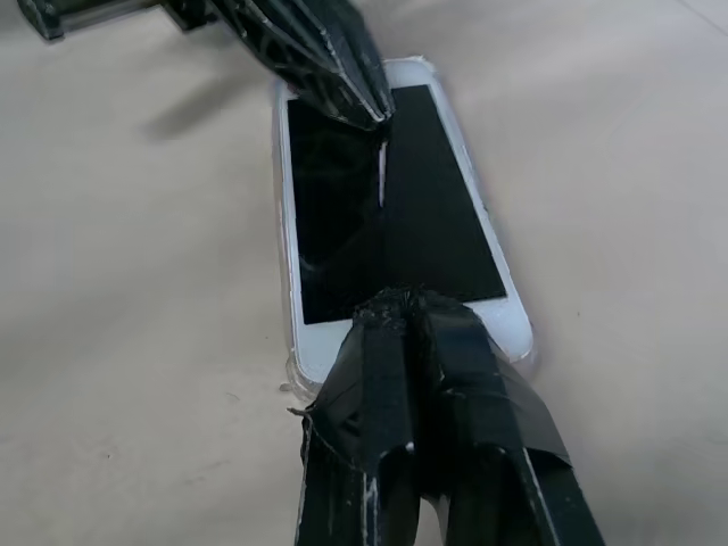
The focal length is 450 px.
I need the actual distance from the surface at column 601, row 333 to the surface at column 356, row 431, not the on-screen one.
3.6 inches.
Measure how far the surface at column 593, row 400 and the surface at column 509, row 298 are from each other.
1.3 inches.
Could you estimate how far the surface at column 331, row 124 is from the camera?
5.8 inches.
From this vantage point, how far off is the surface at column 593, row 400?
4.5 inches.
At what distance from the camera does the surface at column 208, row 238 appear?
5.5 inches.
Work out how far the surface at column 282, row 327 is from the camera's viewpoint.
4.8 inches.
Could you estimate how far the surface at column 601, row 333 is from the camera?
4.8 inches.
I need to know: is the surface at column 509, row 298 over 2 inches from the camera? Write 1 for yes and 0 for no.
1
